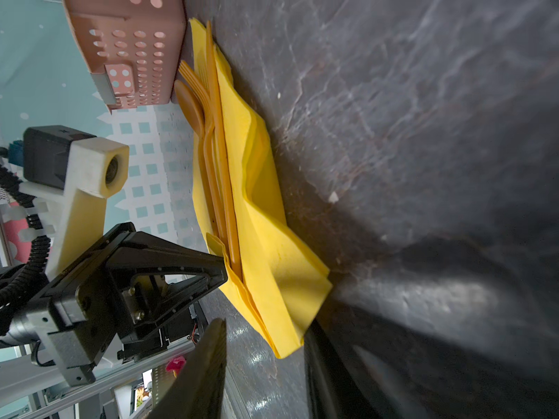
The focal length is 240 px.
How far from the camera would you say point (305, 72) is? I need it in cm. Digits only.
8
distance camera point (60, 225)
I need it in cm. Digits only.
14
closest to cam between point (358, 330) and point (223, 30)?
point (358, 330)
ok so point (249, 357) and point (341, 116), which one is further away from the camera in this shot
point (249, 357)
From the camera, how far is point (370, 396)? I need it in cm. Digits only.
8
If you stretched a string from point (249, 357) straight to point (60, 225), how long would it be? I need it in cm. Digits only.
17
